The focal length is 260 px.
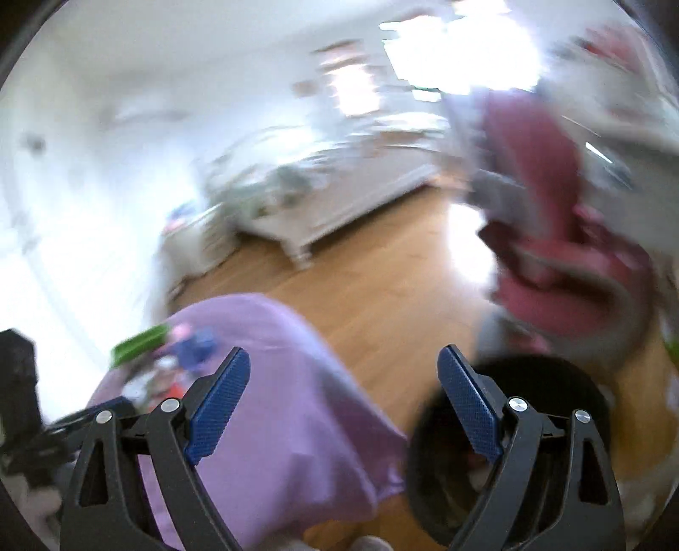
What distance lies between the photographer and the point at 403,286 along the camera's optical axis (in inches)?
52.12

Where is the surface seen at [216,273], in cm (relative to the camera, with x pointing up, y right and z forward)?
(10.5, -125.8, 245.4)

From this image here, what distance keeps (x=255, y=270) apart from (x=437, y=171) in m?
1.979

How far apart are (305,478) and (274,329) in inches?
7.94

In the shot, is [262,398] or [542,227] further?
[542,227]

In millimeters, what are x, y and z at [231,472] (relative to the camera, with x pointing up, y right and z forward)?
(-175, -102, 182)

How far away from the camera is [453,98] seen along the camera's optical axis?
18.52 inches

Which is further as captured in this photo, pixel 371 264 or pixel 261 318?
pixel 371 264

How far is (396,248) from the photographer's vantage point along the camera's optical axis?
166.6cm

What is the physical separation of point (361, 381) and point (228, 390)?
2.977ft

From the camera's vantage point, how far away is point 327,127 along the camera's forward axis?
3668 millimetres

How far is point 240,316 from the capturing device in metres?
0.410

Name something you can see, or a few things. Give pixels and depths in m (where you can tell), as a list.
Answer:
- white bed (331, 204): 1.802 m
- black bin (560, 381)
- wooden floor (382, 288): 1.367 m
- purple table (276, 424): 0.221 m

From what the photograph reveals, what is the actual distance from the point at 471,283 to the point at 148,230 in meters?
2.840

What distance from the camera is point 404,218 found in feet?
6.643

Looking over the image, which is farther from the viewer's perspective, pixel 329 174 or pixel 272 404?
pixel 329 174

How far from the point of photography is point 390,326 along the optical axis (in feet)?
3.667

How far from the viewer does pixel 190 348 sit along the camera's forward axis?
0.352 metres
